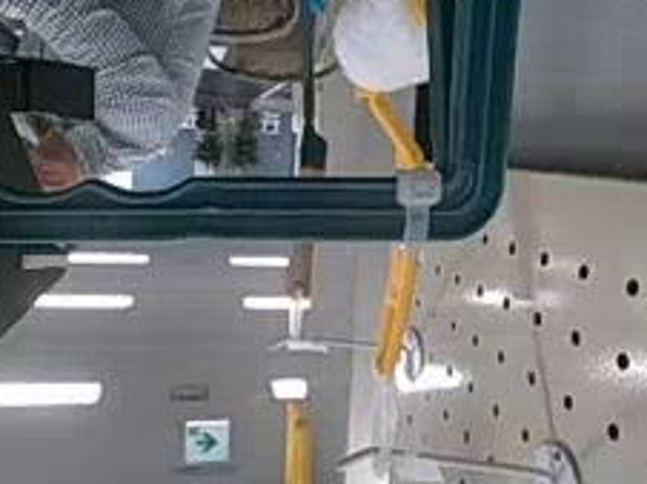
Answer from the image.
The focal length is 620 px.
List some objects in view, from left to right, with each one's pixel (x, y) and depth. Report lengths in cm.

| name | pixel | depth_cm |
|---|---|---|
| ceiling light | [73, 302] | 348.9 |
| green exit sign | [204, 442] | 321.8 |

